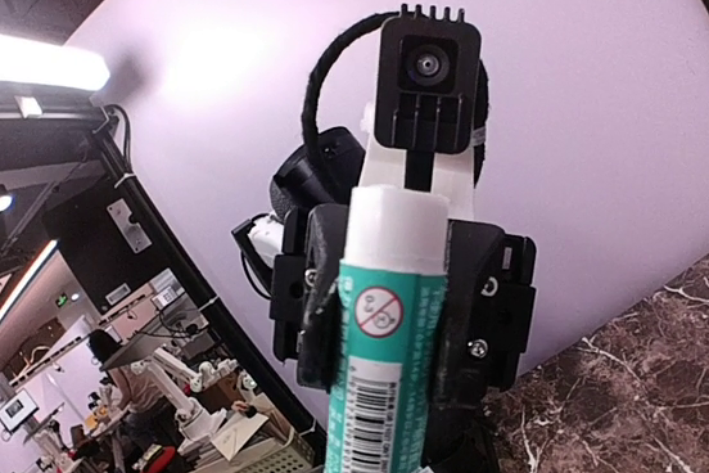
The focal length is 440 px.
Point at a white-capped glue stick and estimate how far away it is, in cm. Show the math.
Location: (393, 273)
Edges: (340, 357), (429, 369)
Span in the image = sqrt((429 - 340)^2 + (369 - 357)^2) = 90 px
Actual span: about 1.9 cm
Distance = focal length * actual span / span in the image = 440 * 1.9 / 90 = 9.3 cm
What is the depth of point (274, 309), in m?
0.17
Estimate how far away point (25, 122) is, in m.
0.40
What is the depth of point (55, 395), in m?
2.86
